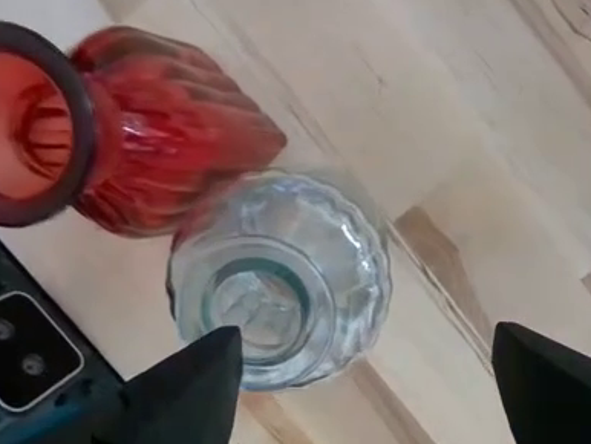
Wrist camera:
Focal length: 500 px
Question: left/right distance from the fingertips to the red vase at column 83, row 130
(in inches)
Answer: 2.2 inches left

